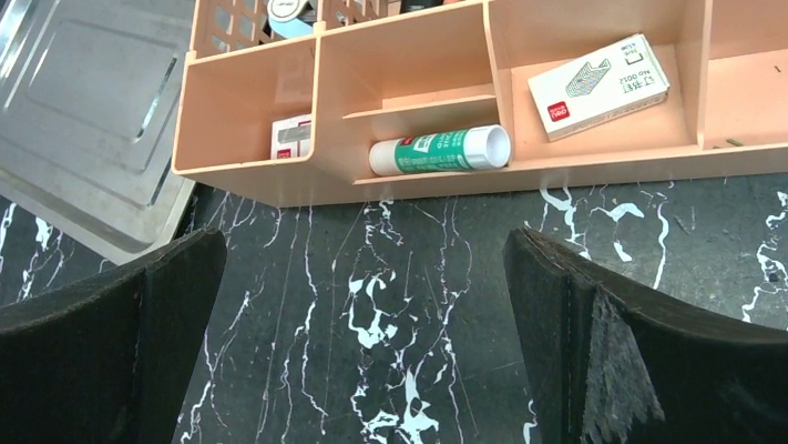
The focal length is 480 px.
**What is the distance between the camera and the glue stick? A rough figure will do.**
9 in

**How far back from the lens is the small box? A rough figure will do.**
9 in

